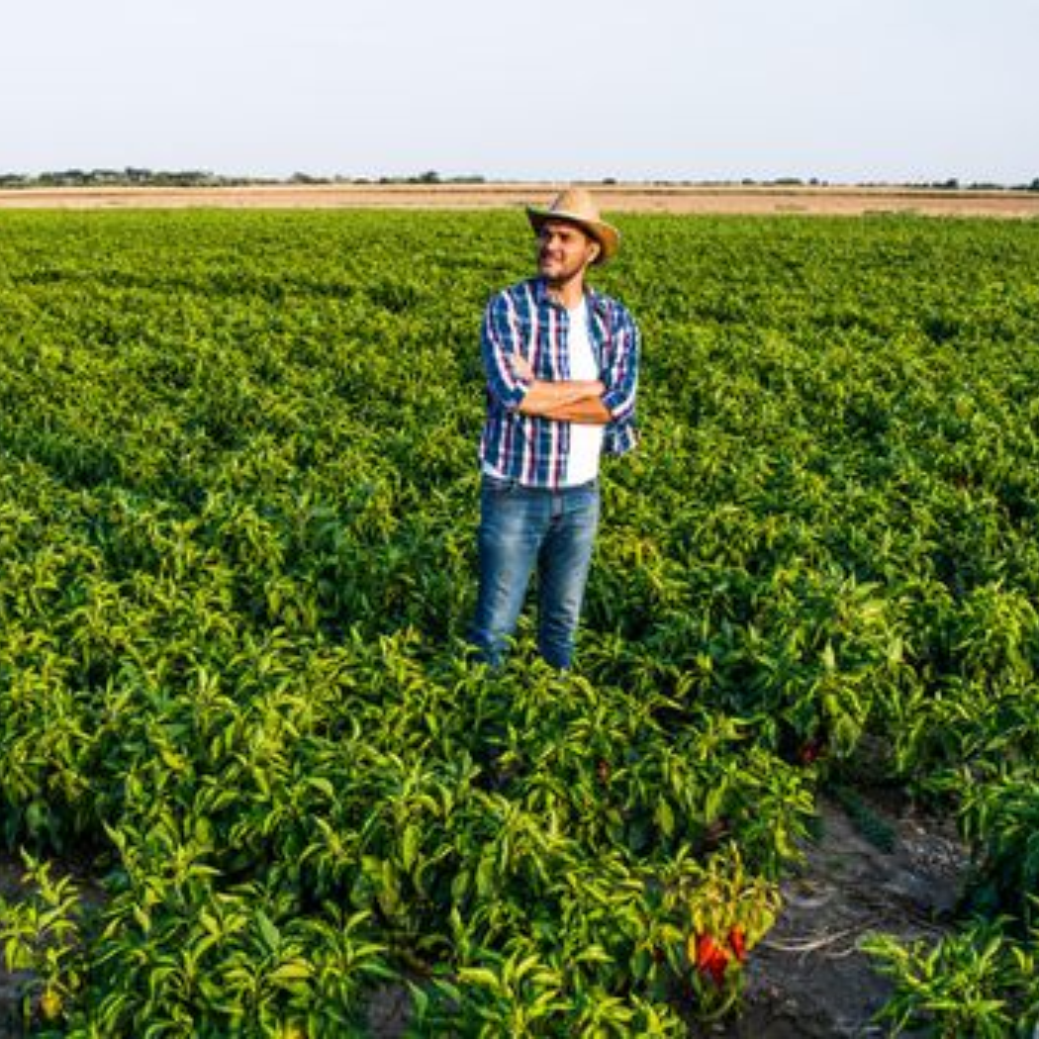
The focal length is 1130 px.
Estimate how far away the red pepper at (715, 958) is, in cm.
403.1
